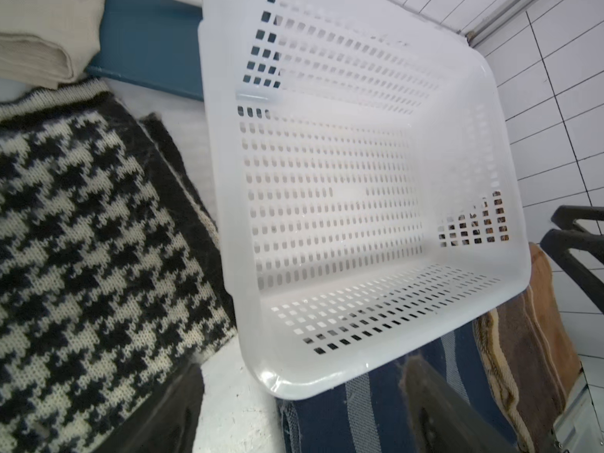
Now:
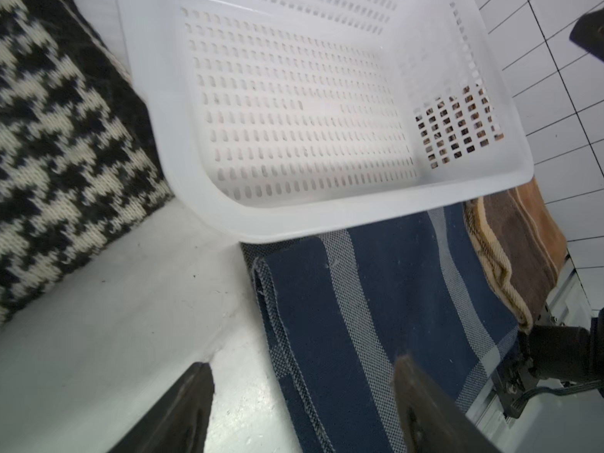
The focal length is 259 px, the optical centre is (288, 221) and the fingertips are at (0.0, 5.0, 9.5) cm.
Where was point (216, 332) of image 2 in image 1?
[247, 450]
